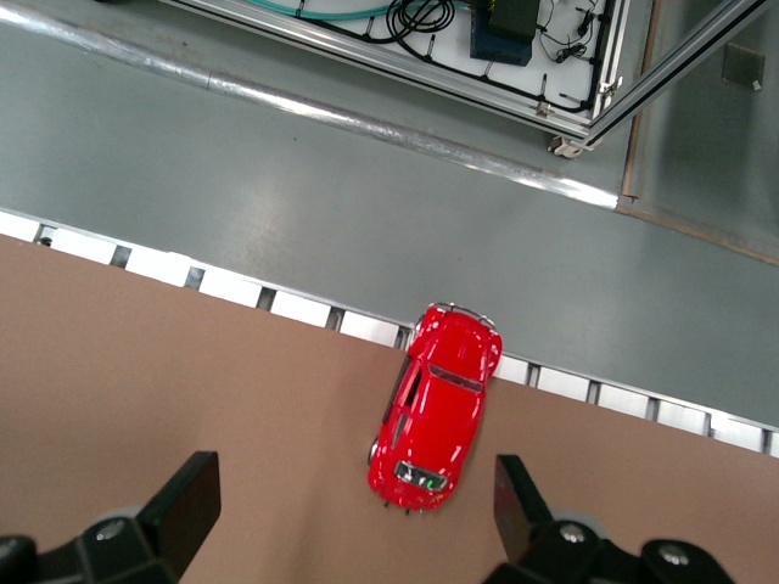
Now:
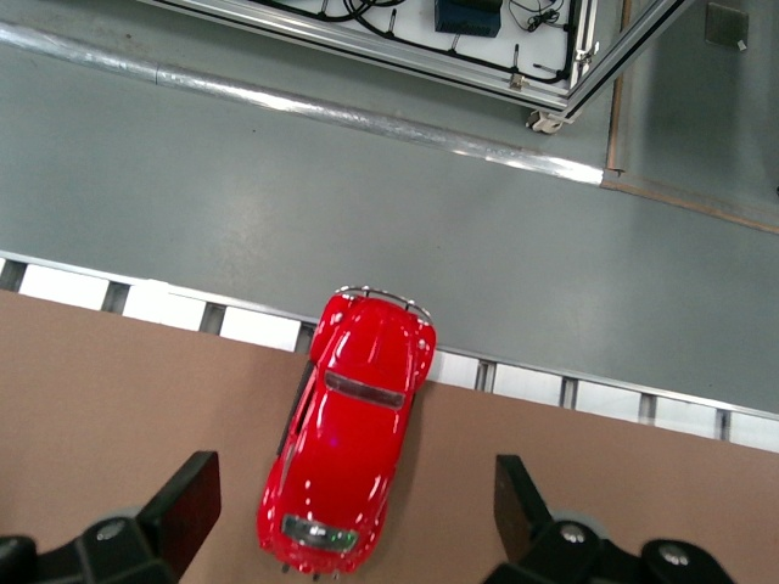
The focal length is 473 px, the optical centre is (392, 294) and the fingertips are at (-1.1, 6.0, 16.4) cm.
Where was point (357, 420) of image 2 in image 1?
[450, 399]
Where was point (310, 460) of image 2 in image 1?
[417, 425]
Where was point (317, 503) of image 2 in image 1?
[419, 456]
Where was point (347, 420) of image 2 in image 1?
[444, 399]
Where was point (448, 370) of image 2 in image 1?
[505, 369]
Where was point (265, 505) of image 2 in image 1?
[378, 456]
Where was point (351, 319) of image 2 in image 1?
[444, 327]
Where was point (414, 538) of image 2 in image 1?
[476, 492]
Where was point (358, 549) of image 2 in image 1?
[441, 493]
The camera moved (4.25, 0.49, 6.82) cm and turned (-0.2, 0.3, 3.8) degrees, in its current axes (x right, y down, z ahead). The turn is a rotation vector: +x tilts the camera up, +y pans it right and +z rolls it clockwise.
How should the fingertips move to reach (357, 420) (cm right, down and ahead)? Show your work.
Match in image 1: (450, 399)
Lens distortion: small
Without the rotation = (450, 399) rotated by (0.2, -0.3, -3.8) degrees = (454, 393)
Disparity in x = 454 - 357 = 97 px
Pixels from centre = 454 - 392 = 62 px
Depth = (focal length * move right - pixels from centre * move ahead) / disparity = (473 * 4.25 - 62 * 6.82) / 97 = (2010.25 - 422.84) / 97 = 1587.41 / 97 = 16.4 cm
Right of the camera = (x - centre x) * depth / focal length = (357 - 392) * 16.4 / 473 = -1.2 cm
Down from the camera = (y - centre y) * depth / focal length = (420 - 294) * 16.4 / 473 = 4.4 cm
Offset = (right, down, depth) - fingertips = (-1.2, 4.4, 16.4) - (-1.1, 6.0, 16.4) = (-0.1, -1.6, 0.0) cm
Is that point where the fingertips would close? maybe
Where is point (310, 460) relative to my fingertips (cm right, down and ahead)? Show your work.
Match in image 1: (417, 425)
Lens distortion: small
Without the rotation = (417, 425) rotated by (0.2, -0.3, -3.8) degrees = (423, 421)
Disparity in x = 423 - 310 = 113 px
Pixels from centre = 423 - 392 = 31 px
Depth = (focal length * move right - pixels from centre * move ahead) / disparity = (473 * 4.25 - 31 * 6.82) / 113 = (2010.25 - 211.42) / 113 = 1798.83 / 113 = 15.9 cm
Right of the camera = (x - centre x) * depth / focal length = (310 - 392) * 15.9 / 473 = -2.8 cm
Down from the camera = (y - centre y) * depth / focal length = (460 - 294) * 15.9 / 473 = 5.6 cm
Offset = (right, down, depth) - fingertips = (-2.8, 5.6, 15.9) - (-1.1, 6.0, 16.4) = (-1.7, -0.4, -0.5) cm
Is that point where the fingertips would close? yes
